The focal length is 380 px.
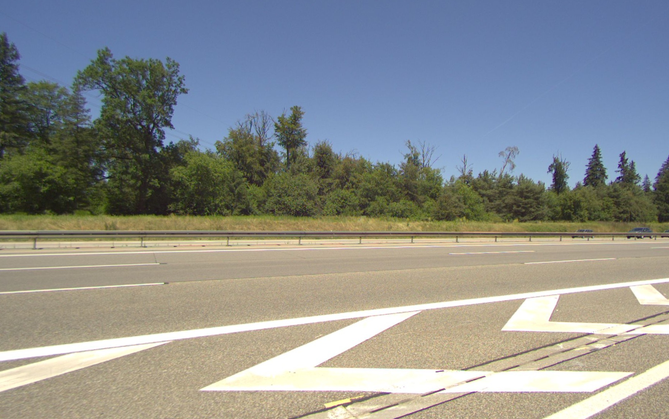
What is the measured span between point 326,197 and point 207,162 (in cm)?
2649

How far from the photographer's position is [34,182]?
47.8m

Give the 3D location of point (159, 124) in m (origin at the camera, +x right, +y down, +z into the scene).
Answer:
(-28.41, -13.27, 60.65)

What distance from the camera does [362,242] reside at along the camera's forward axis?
1984 centimetres

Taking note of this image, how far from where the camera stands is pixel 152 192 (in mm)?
59817

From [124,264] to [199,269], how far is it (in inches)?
99.7

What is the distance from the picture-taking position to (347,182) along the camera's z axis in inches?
3119

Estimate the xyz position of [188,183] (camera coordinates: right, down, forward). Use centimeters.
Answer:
(-2365, -403, 6034)

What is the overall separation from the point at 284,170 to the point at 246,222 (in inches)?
1159

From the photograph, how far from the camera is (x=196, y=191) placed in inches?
2453

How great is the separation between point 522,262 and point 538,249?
626 centimetres

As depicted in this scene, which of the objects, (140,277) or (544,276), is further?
(544,276)

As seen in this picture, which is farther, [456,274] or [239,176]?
[239,176]

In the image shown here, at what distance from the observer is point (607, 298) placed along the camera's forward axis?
23.0ft

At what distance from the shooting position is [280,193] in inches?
2470

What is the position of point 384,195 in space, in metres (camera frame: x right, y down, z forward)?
(10.64, -2.91, 79.38)

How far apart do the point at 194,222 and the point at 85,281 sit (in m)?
36.9

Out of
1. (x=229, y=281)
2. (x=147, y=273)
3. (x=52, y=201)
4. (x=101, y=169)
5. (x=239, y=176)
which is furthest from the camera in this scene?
(x=239, y=176)

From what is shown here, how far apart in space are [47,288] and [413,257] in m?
10.2

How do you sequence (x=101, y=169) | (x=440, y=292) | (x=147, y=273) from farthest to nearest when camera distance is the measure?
(x=101, y=169) → (x=147, y=273) → (x=440, y=292)

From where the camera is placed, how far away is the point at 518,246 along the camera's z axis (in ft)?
61.5

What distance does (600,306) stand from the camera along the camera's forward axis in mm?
6343

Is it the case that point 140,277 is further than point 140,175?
No
